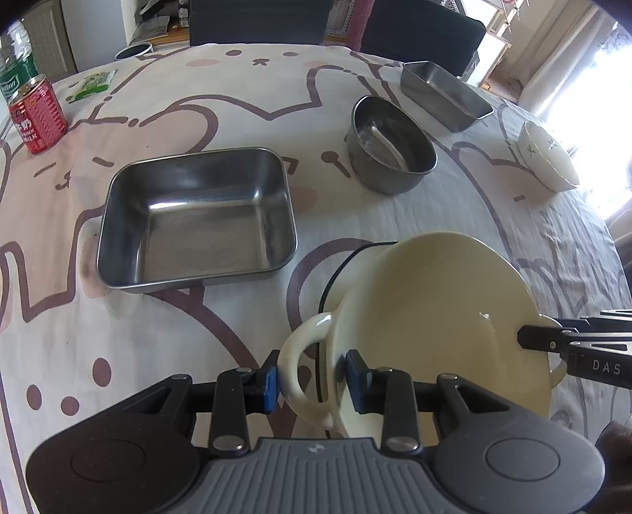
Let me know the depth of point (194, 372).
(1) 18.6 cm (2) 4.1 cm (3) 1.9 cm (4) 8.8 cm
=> 1
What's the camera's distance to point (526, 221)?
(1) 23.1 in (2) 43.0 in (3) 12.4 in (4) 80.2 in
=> 3
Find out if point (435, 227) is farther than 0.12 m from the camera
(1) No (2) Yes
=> 2
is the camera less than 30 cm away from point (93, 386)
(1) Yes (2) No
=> 1
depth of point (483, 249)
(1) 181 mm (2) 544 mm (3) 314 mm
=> 1
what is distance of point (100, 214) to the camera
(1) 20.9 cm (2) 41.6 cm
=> 1
